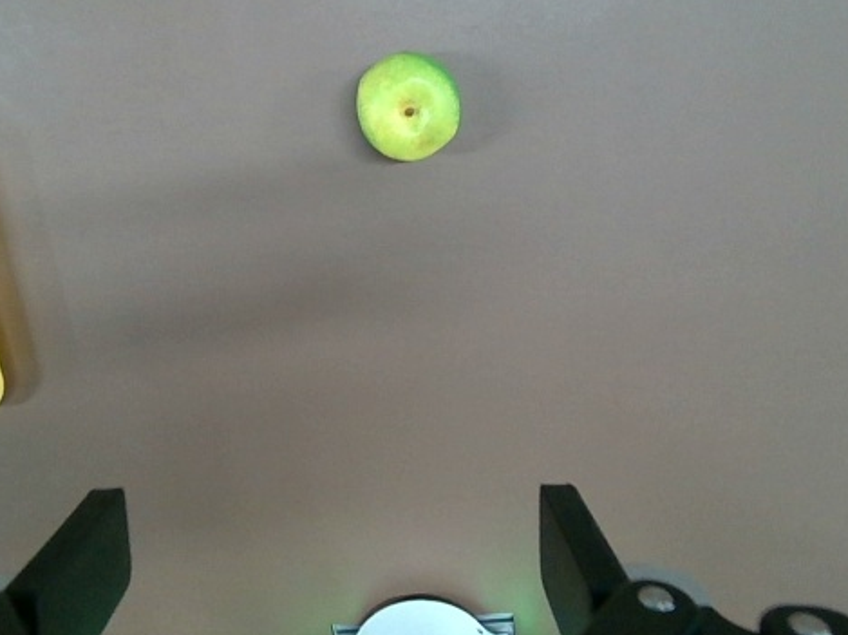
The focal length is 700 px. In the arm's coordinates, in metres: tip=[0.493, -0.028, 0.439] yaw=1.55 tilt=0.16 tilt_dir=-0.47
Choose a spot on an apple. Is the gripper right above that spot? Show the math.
Apple: pixel (409, 107)
Spot straight below the gripper: (398, 182)
Gap right in the picture: about 0.010 m
Gap up in the picture: about 0.066 m
Picture right, in the arm's axes = (cos(yaw), sin(yaw)) = (cos(1.55), sin(1.55)) = (0.021, 1.000)
Picture up, in the arm's axes = (-sin(yaw), cos(yaw)) = (-1.000, 0.021)
Move = gap right * picture right + gap up * picture up = 0.010 * (0.021, 1.000) + 0.066 * (-1.000, 0.021) = (-0.066, 0.011) m
Target = tip + move = (0.493, -0.028) + (-0.066, 0.011) = (0.427, -0.017) m
Distance to move = sqrt((-0.066)^2 + 0.011^2) = 0.067 m
Lined up (within 0.02 m)? 0.067 >= 0.02, so no
